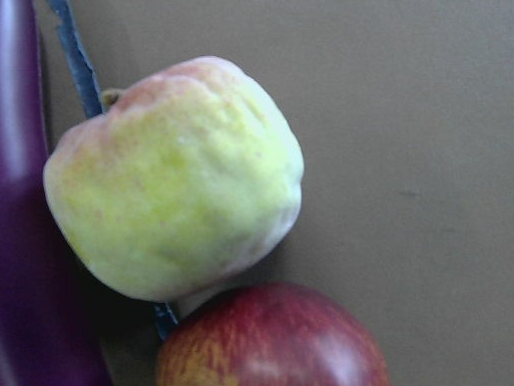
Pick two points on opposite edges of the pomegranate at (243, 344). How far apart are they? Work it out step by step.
Actual size ~ 6.3 cm
Edges: (163, 344), (376, 344)
Size in the image = 376 - 163 = 213 px
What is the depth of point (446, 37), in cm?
19.2
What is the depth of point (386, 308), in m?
0.180
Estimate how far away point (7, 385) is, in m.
0.150
